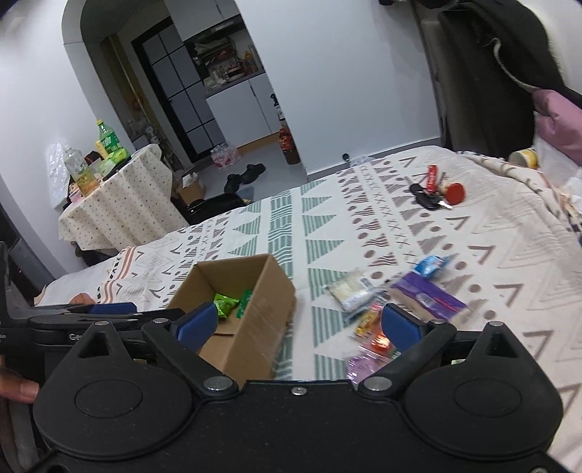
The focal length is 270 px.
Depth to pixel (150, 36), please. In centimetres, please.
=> about 225.0 cm
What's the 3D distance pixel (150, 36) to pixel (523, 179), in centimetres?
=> about 376.6 cm
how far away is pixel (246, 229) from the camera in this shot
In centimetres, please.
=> about 66.5 cm
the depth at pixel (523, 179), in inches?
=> about 13.5 in
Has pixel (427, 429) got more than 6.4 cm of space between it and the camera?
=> nope
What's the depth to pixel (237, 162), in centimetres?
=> about 264.1 cm
